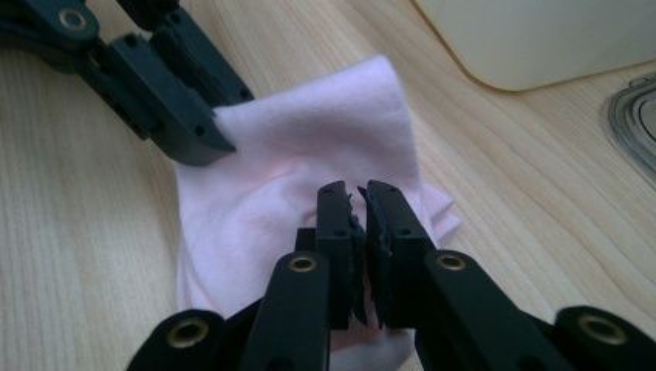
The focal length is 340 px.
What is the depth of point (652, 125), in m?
0.17
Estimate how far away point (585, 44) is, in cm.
15.0
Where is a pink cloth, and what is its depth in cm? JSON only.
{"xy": [319, 135], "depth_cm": 8.6}
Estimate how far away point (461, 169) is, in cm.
14.7
